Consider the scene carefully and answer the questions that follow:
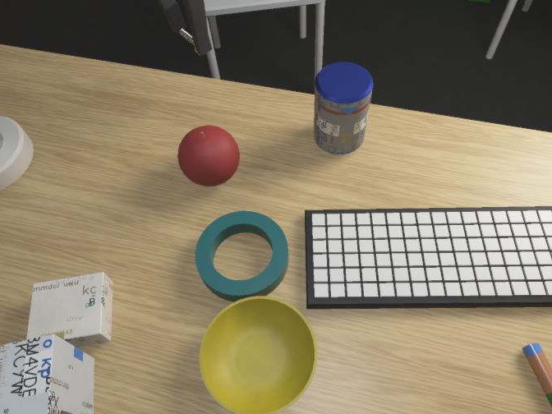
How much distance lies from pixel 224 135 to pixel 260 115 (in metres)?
0.125

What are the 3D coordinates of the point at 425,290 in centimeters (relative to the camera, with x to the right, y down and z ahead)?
(17.2, 9.6, 52.4)

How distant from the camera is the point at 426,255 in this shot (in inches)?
21.54

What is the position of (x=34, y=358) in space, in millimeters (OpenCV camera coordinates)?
(-223, 140, 427)

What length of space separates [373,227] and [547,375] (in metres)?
0.241

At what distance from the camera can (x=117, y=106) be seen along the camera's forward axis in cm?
72.7

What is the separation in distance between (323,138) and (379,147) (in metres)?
0.088

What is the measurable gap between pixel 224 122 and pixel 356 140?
203 millimetres

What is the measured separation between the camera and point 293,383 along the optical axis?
1.589 ft

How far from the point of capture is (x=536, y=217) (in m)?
0.565

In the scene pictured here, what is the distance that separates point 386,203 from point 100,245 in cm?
37.9

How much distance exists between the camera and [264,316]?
525 mm

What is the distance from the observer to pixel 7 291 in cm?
57.2

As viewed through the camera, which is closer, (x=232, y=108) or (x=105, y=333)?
(x=105, y=333)

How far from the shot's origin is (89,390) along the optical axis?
494 mm

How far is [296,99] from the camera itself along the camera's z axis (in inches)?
28.11

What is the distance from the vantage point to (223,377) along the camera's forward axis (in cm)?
49.3

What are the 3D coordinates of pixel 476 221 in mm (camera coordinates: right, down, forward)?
(251, 18, 567)

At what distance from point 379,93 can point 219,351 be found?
5.025 ft
